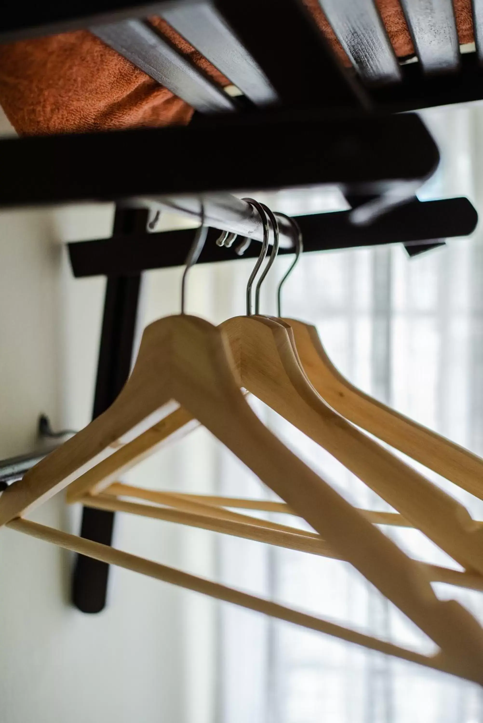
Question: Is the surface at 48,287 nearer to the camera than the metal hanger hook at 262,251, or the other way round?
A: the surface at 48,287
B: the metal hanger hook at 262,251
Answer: B

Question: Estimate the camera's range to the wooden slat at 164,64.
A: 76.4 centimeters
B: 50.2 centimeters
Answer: A

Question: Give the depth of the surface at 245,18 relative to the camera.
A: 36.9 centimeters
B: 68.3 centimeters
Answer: B

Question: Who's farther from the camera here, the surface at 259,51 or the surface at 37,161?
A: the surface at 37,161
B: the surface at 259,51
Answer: B

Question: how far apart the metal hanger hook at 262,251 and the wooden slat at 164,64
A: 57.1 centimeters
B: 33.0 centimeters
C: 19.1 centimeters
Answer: C

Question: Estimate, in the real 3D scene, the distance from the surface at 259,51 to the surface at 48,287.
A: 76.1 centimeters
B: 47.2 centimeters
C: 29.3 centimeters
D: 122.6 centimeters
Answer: B

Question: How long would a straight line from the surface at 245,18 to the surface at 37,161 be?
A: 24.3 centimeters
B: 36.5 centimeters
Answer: A

